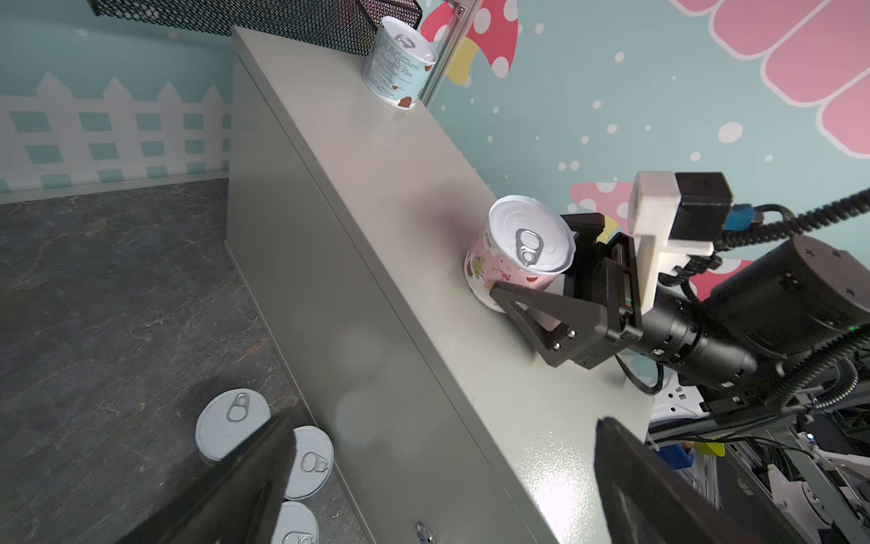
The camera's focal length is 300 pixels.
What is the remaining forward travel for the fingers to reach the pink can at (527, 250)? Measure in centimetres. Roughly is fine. 15 centimetres
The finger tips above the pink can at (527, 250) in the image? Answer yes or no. No
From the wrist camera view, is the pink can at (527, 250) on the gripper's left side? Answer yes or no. No
